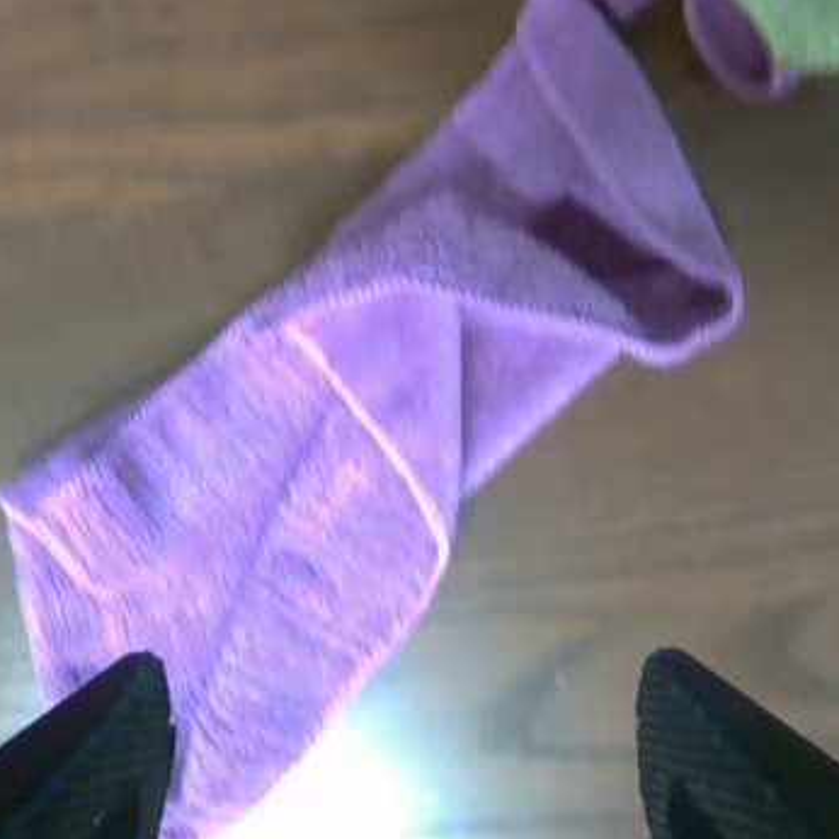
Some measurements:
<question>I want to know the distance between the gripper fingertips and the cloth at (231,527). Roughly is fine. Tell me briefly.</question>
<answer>The cloth at (231,527) sits 19 cm from the gripper's fingertips.</answer>
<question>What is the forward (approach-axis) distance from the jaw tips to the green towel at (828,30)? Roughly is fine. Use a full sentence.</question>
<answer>Ignoring sideways offset, the green towel at (828,30) is ahead of the fingertips along the tool axis by 20 cm.</answer>
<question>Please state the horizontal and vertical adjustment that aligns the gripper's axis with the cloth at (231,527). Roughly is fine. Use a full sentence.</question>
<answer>It's 6 cm to the left and 8 cm down in the gripper's frame.</answer>
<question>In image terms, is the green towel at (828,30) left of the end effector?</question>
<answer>no</answer>
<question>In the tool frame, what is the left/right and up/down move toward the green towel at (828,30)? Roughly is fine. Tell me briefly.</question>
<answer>You'd move 14 cm to the right and 8 cm up.</answer>
